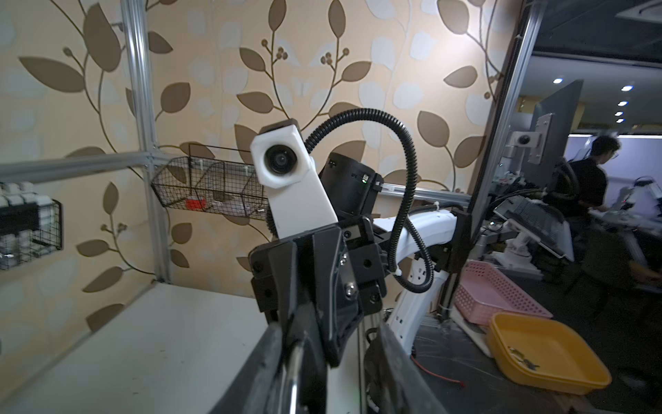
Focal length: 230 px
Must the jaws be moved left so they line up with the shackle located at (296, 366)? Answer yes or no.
yes
